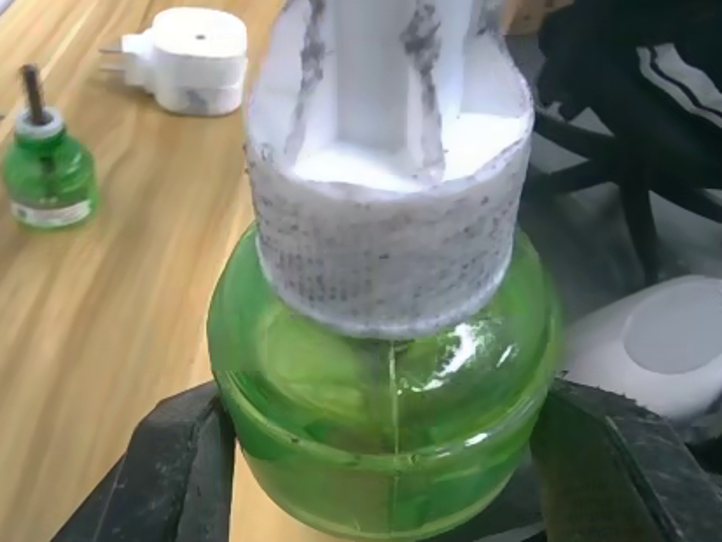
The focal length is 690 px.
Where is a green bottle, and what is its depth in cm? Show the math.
Pixel: (49, 168)
Edges: (8, 153), (79, 141)
Size in the image = √((79 - 8)² + (153 - 141)²) = 72 px
Physical size ≈ 3.3 cm
Depth = focal length × physical size / size in the image = 690 × 3.3 / 72 = 31.6 cm
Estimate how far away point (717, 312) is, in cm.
34.5
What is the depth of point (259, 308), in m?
0.08
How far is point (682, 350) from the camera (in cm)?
35.1
